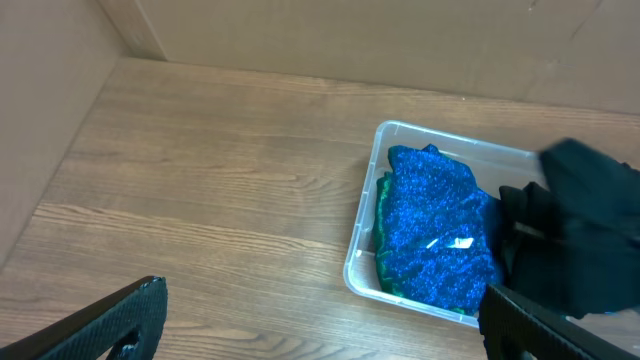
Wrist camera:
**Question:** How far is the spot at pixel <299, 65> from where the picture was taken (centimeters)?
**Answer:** Somewhere near 72.6 centimeters.

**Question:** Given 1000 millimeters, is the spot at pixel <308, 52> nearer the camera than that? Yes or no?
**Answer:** Yes

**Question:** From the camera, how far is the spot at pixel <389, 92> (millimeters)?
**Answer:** That's 730 millimeters.

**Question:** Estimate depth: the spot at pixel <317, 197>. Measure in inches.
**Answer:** Somewhere near 24.3 inches.

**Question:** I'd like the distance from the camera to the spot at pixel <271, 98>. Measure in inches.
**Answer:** Looks like 28.4 inches.

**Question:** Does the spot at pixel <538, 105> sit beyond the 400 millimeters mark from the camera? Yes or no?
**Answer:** Yes

